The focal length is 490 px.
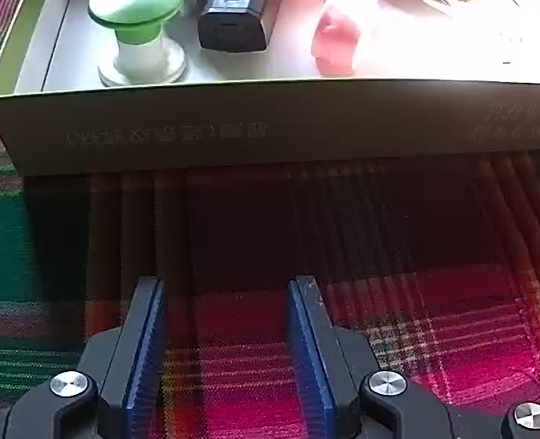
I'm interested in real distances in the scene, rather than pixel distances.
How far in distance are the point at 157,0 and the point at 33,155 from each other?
0.216 ft

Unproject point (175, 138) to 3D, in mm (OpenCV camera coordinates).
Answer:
(-27, -23, 137)

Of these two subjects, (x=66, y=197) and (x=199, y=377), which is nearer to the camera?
(x=199, y=377)

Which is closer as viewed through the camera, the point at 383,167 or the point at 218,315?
the point at 218,315

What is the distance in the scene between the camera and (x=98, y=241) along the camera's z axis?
137 millimetres

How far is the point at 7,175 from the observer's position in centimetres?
14.5

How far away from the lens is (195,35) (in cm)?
18.5

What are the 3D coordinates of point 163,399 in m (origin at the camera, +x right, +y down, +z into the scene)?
(-0.026, 0.046, 0.115)

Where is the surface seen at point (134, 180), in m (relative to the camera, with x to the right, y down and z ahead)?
(-0.043, -0.012, 0.148)

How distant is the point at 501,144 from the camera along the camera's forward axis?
0.161m

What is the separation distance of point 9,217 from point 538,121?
0.599ft

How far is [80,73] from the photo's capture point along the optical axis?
0.169 metres

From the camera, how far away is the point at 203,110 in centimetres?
13.0

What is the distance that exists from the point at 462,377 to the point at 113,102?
0.401 ft

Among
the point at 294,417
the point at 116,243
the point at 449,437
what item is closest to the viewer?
the point at 449,437

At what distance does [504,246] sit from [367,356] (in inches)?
3.20

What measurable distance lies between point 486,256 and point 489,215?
1.6 cm

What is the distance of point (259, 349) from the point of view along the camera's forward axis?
0.125 m

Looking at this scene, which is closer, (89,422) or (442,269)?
(89,422)

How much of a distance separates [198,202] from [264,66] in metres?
0.065

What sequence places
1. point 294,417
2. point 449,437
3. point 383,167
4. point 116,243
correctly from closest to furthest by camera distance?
point 449,437 < point 294,417 < point 116,243 < point 383,167

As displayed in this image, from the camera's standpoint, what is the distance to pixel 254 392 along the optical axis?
119mm

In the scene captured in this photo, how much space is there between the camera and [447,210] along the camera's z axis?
153 mm
